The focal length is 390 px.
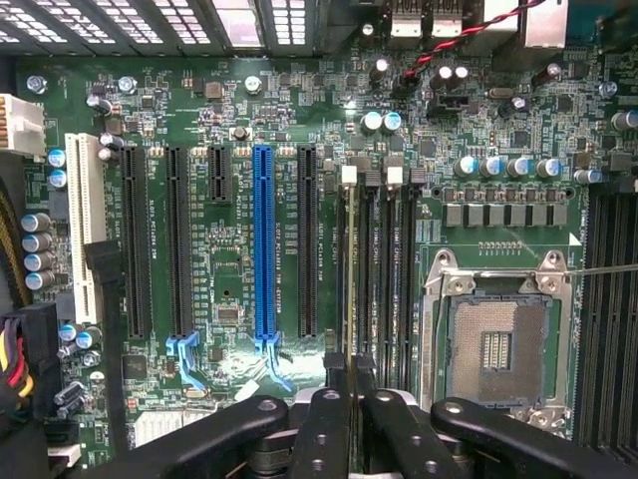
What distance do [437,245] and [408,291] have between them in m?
0.027

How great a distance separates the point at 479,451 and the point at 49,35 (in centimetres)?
21.3

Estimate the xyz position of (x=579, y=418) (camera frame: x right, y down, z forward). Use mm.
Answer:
(136, 90, 201)

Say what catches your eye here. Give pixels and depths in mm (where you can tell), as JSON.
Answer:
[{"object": "ram", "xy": [348, 280]}, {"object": "empty processor socket", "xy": [495, 349], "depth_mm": 198}, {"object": "white latch", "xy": [348, 177], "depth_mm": 171}]

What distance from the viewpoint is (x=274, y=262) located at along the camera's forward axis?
18.9 centimetres

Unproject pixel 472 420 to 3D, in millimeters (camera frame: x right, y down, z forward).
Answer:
(37, 42, 94)

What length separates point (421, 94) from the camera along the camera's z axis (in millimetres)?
187

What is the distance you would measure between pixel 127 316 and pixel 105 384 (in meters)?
0.035

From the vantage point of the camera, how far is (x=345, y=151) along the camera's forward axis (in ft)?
0.619

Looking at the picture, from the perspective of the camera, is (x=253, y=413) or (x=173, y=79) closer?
(x=253, y=413)

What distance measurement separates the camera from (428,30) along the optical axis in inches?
6.80

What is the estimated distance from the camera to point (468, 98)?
6.90 inches

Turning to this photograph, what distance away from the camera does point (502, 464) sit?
0.284 feet

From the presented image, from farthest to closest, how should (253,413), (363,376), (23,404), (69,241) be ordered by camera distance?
1. (69,241)
2. (23,404)
3. (363,376)
4. (253,413)

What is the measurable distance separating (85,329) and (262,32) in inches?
6.36

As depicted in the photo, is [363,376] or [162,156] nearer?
[363,376]

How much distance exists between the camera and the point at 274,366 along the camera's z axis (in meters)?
0.184

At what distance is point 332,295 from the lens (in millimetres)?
195
